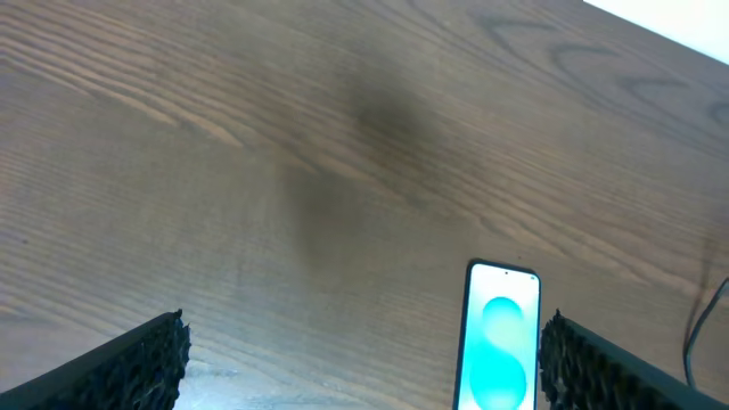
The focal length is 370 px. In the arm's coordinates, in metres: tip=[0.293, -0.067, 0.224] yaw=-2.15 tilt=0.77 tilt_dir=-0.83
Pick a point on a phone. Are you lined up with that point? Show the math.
Phone: at (502, 295)
Spot straight below the gripper: (299, 318)
Gap right in the picture: about 0.186 m
Gap up in the picture: about 0.022 m
Picture right, in the arm's axes = (cos(yaw), sin(yaw)) = (cos(-2.15), sin(-2.15)) = (-0.547, -0.837)
Picture up, in the arm's axes = (-sin(yaw), cos(yaw)) = (0.837, -0.547)
Move = gap right * picture right + gap up * picture up = 0.186 * (-0.547, -0.837) + 0.022 * (0.837, -0.547) = (-0.083, -0.168) m
Target = tip + move = (0.293, -0.067) + (-0.083, -0.168) = (0.210, -0.235) m
Length of the move = sqrt((-0.083)^2 + (-0.168)^2) = 0.187 m
Lined up (within 0.02 m)? 0.187 >= 0.02, so no
